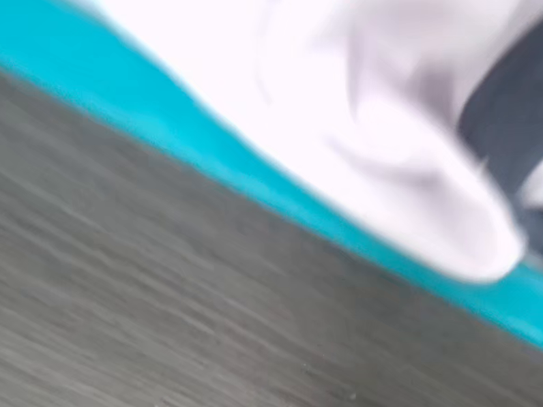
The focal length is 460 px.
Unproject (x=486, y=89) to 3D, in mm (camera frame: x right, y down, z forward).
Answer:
(33, -17, 68)

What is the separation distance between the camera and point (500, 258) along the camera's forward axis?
70 mm

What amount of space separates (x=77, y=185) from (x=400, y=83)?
145 millimetres

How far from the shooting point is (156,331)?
0.18 m

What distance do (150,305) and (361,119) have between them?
0.13 m

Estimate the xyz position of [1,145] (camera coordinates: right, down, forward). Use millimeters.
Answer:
(-83, -16, 195)

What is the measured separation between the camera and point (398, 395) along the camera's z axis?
17.0 cm

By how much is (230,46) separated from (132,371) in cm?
12.9

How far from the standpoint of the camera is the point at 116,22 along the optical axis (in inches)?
3.28

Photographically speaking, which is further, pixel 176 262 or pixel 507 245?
pixel 176 262

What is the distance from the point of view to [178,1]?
0.258 ft

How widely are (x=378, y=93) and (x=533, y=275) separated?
4.5 cm

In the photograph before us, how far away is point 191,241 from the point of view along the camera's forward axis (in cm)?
18.7

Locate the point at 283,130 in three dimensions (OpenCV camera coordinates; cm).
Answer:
(0.3, -1.0, 7.5)

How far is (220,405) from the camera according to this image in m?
0.17

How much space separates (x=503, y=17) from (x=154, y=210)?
14.7 centimetres

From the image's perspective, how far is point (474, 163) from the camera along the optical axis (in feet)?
0.23

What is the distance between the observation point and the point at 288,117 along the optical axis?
7.5 cm

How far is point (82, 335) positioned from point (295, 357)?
6.8 cm

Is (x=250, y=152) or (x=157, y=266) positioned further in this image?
(x=157, y=266)
